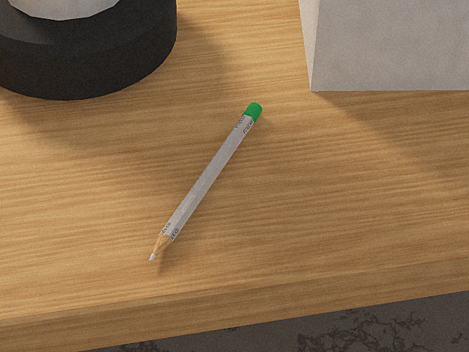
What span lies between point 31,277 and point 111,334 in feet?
0.13

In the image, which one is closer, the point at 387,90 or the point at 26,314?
the point at 26,314

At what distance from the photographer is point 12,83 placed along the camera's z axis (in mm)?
445

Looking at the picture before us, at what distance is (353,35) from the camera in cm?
43.5

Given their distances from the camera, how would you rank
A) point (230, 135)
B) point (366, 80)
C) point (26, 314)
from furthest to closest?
point (366, 80) > point (230, 135) > point (26, 314)

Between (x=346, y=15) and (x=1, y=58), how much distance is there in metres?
0.17

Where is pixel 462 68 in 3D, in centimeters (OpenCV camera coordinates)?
(11.3, -5.3, 45.2)

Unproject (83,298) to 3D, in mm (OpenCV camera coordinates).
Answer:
(-61, 50, 370)

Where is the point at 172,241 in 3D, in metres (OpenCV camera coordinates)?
(-0.026, 0.028, 0.386)

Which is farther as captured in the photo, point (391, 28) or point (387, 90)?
point (387, 90)

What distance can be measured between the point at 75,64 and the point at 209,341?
0.89 m

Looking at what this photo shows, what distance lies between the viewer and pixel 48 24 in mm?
436

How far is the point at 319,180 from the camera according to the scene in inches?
16.42

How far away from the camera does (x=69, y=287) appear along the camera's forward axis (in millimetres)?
374

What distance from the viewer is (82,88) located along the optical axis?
0.44 metres

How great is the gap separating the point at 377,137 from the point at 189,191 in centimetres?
9.7

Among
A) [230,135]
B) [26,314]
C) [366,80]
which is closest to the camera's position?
[26,314]

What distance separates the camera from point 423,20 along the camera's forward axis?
430mm

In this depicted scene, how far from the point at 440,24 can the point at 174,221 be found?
158mm

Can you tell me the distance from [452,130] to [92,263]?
185 mm

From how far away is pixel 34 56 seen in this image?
0.43 metres

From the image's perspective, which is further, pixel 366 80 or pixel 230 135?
pixel 366 80

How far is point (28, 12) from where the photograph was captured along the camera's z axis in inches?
17.31
